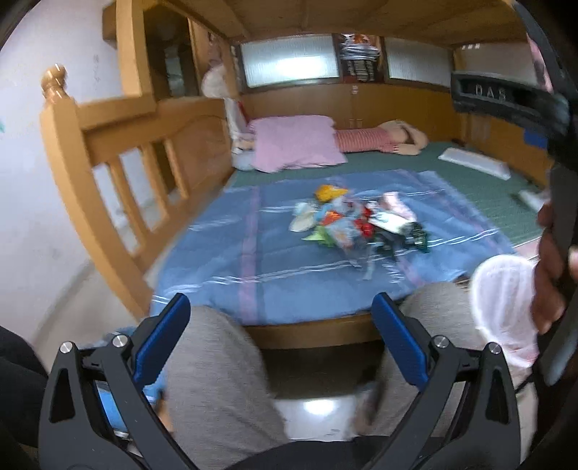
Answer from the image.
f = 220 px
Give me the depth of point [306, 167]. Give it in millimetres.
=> 1107 mm
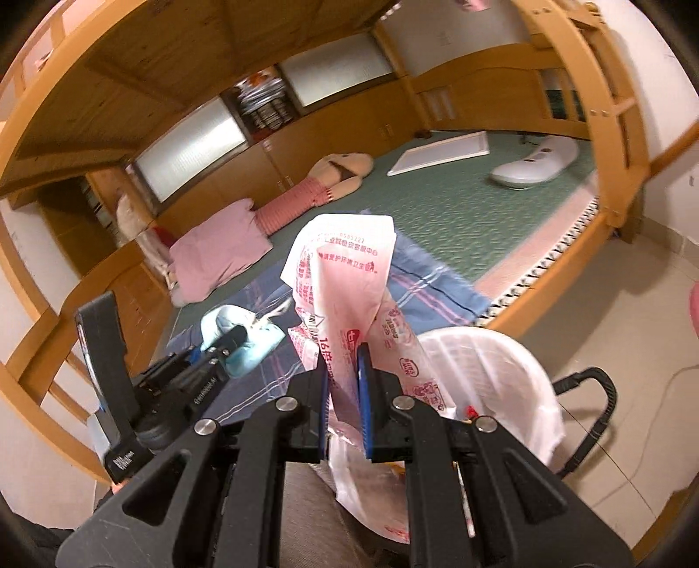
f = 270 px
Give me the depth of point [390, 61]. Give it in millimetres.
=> 1374 mm
